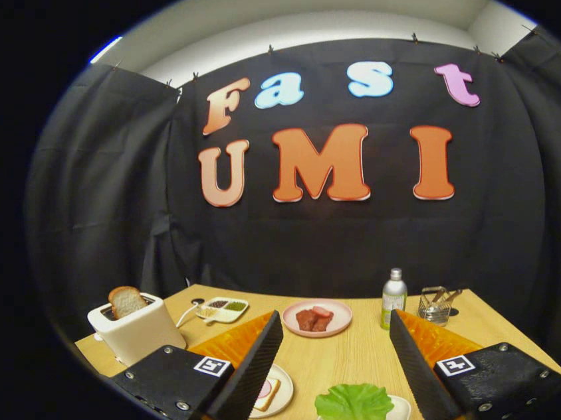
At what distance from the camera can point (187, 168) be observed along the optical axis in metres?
1.122

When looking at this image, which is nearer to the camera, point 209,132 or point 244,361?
point 244,361

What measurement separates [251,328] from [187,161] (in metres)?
1.198

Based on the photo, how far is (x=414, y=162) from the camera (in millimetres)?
661

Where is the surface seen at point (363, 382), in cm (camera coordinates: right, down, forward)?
(12.0, 36.3, 25.3)

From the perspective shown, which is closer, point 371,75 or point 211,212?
point 371,75

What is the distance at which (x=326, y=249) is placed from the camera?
789mm

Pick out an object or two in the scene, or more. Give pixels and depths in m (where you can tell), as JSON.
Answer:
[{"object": "wooden table", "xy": [359, 355], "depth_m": 0.346}, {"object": "round white plate", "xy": [281, 389]}]

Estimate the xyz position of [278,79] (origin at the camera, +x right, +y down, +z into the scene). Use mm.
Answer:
(-63, -753, 919)

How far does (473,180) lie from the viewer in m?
0.568

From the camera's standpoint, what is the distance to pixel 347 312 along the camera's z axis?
0.532 meters

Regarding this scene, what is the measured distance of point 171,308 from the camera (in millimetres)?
640

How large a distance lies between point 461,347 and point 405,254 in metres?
0.715

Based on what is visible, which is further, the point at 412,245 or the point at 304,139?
the point at 304,139

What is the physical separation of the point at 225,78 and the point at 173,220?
0.998 m

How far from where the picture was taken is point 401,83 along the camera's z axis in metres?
0.677

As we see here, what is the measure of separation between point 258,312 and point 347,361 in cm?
35.5

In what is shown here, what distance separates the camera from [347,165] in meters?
0.751
